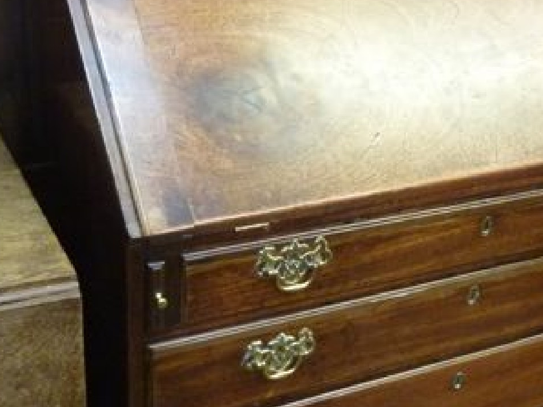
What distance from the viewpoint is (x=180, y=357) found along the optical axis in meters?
1.14

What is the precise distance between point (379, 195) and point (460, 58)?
25 cm

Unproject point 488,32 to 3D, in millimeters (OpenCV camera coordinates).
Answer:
(300, -235, 1314)

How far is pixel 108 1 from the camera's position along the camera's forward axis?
1110mm

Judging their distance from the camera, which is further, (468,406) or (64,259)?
(468,406)

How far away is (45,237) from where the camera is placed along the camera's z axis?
1.10 meters

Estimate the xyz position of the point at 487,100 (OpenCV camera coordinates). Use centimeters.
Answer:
(29, -14, 128)

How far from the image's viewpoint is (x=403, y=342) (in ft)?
4.32

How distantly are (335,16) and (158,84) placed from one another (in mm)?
267

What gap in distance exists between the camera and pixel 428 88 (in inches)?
49.2

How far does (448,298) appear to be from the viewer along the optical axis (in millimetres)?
1317

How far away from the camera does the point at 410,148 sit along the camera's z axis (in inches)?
47.4

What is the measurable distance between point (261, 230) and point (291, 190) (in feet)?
0.20

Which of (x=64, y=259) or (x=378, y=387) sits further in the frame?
(x=378, y=387)

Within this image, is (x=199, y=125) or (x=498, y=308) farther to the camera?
(x=498, y=308)

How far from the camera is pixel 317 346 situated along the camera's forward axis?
48.9 inches

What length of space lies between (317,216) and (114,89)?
279 mm

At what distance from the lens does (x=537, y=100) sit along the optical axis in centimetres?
131

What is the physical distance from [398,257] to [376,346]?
0.14 metres

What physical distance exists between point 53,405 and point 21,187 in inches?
11.8

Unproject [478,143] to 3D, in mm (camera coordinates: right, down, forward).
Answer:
(272, -79, 1248)
